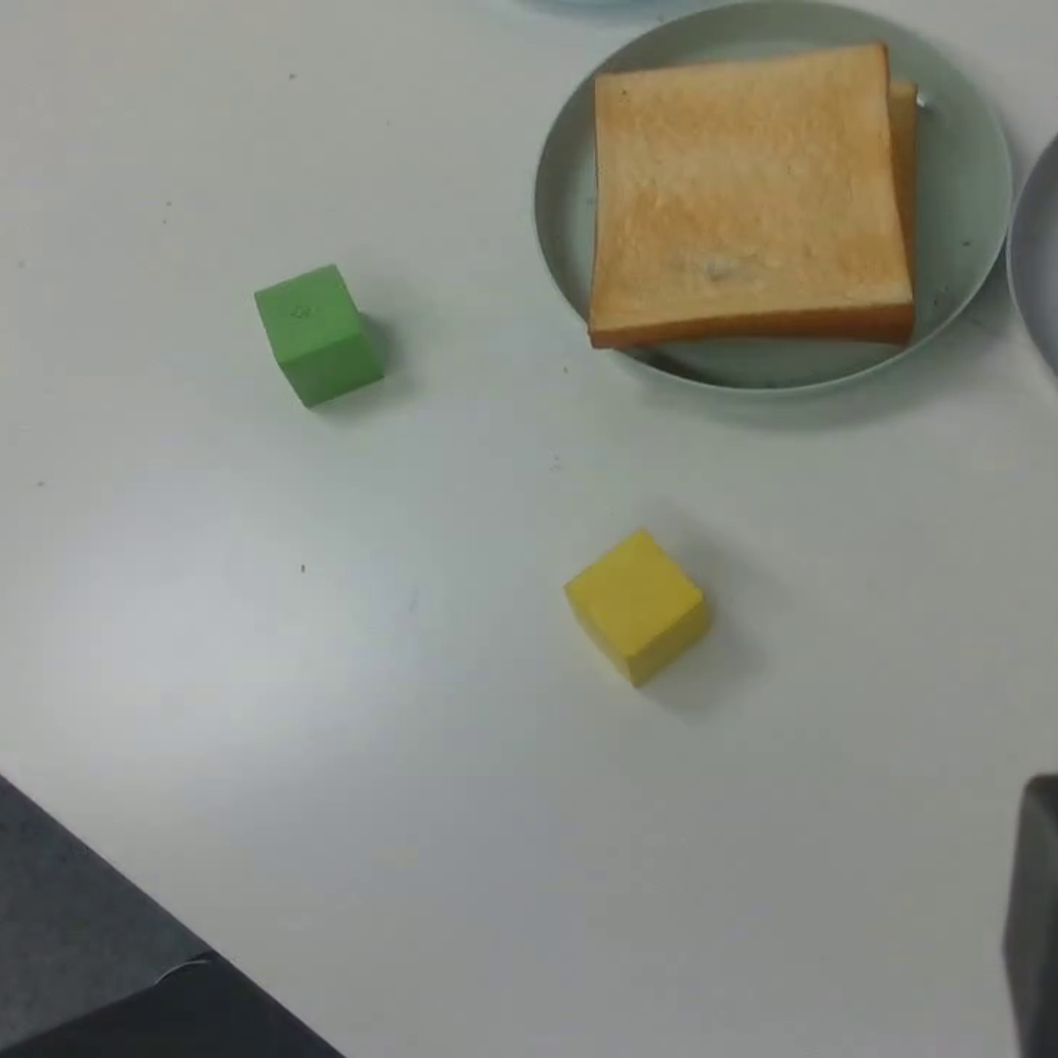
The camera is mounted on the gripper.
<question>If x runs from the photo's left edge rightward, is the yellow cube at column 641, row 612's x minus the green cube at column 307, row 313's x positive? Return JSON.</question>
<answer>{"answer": "yes"}</answer>
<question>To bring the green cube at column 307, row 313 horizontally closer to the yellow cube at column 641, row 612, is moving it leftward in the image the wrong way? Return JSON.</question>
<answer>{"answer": "yes"}</answer>
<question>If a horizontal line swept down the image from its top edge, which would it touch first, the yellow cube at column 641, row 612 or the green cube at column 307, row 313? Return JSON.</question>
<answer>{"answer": "the green cube"}</answer>
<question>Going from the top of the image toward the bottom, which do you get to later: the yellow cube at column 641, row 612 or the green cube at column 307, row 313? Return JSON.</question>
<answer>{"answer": "the yellow cube"}</answer>
